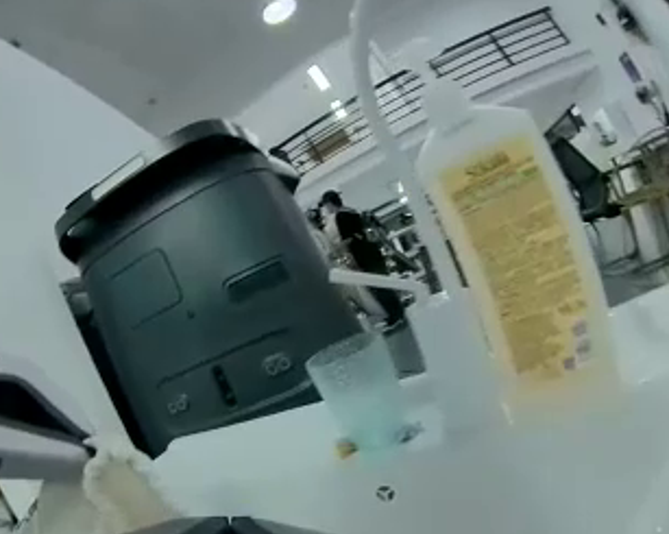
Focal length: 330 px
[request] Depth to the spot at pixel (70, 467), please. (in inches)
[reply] About 4.8 in.
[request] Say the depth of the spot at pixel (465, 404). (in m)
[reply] About 0.261 m.
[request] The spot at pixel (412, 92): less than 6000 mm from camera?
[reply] Yes.
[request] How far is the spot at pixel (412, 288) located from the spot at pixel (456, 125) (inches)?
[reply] About 5.1 in.
